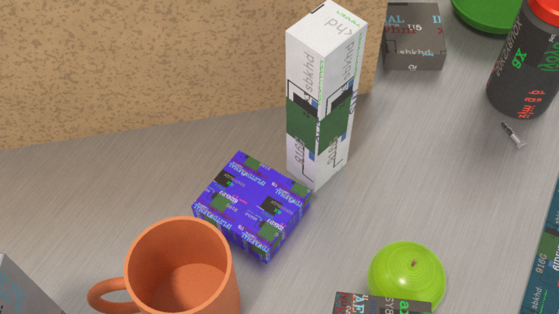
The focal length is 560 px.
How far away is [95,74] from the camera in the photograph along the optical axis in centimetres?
52.0

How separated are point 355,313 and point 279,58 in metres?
0.257

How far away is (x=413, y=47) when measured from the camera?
618 mm

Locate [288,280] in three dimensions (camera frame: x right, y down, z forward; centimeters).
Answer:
(0.8, 11.0, 50.0)

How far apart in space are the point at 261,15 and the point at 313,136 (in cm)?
11.9

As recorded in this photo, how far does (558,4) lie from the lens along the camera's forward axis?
19.16 inches

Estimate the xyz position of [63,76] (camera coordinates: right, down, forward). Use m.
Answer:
(-0.197, -0.074, 0.515)

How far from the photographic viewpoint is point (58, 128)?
22.51 inches

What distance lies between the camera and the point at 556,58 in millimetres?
515

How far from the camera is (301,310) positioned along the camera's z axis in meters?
0.484

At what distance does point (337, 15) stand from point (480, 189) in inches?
9.60

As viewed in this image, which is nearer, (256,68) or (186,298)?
(186,298)

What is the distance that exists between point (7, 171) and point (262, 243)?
0.279 m

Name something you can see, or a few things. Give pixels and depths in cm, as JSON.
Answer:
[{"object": "box", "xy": [413, 37], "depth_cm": 62.6}, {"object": "bolt", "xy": [513, 136], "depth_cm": 57.4}]

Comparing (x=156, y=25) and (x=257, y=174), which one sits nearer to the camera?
(x=156, y=25)

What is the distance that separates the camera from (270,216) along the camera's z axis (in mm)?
504

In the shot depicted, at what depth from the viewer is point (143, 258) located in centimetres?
44.4

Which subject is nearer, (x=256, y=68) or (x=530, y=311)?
(x=256, y=68)
